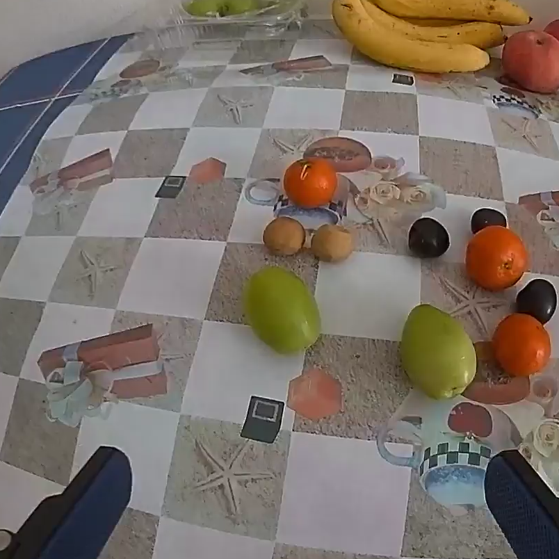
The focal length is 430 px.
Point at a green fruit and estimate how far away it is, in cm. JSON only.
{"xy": [437, 351], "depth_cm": 20.9}
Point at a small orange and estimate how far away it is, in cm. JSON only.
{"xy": [523, 345], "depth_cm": 21.3}
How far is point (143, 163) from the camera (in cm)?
33.3
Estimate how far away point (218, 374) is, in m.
0.246
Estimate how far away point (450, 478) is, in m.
0.209
